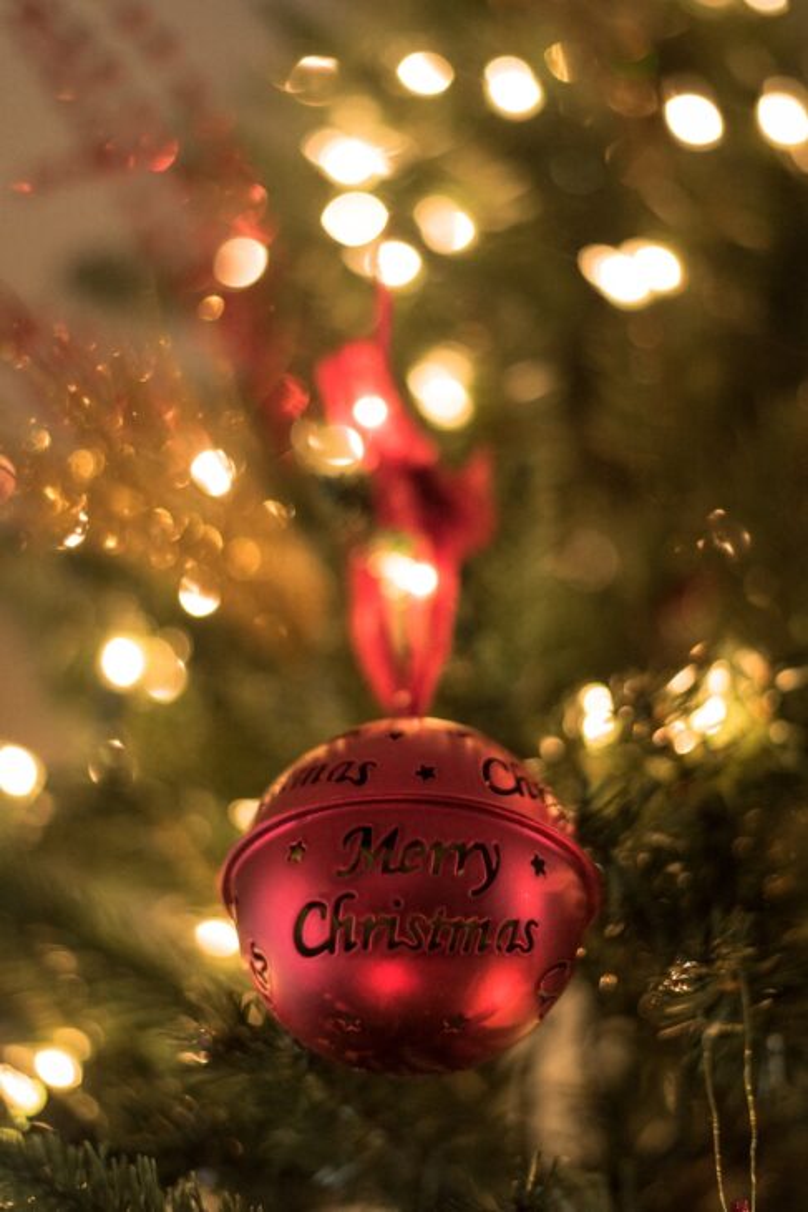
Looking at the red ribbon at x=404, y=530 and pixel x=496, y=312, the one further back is pixel x=496, y=312.
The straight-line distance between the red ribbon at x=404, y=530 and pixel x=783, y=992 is 122 mm.
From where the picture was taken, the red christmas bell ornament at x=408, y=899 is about 349 mm away.
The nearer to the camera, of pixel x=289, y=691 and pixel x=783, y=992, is pixel x=783, y=992.
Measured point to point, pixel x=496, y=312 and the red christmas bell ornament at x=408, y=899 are 235 mm apart.
